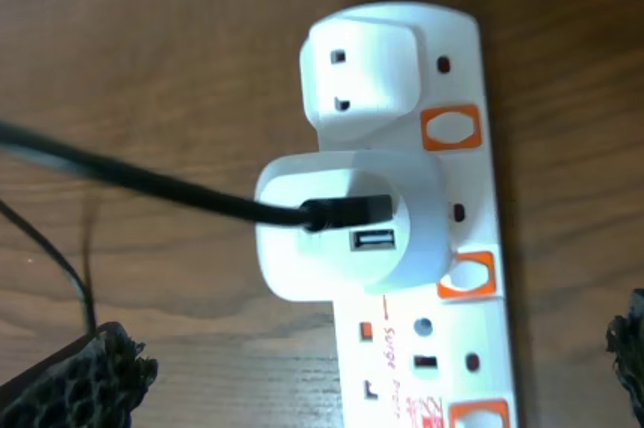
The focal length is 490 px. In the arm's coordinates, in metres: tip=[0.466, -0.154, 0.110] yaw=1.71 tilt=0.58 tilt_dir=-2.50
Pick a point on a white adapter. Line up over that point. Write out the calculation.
White adapter: pixel (385, 256)
Where the gripper would land: (419, 294)
Error right in the picture ≈ -0.008 m
Error up in the picture ≈ 0.012 m
Picture right, in the arm's axes = (cos(yaw), sin(yaw)) = (cos(1.71), sin(1.71)) = (-0.139, 0.990)
Picture up, in the arm's axes = (-sin(yaw), cos(yaw)) = (-0.990, -0.139)
Move = error right * picture right + error up * picture up = -0.008 * (-0.139, 0.990) + 0.012 * (-0.990, -0.139) = (-0.011, -0.010) m
Goal = tip + move = (0.466, -0.154) + (-0.011, -0.010) = (0.455, -0.164) m
Length of the move = sqrt((-0.011)^2 + (-0.010)^2) = 0.015 m
Lined up already (within 0.02 m)? 0.015 < 0.02, so yes
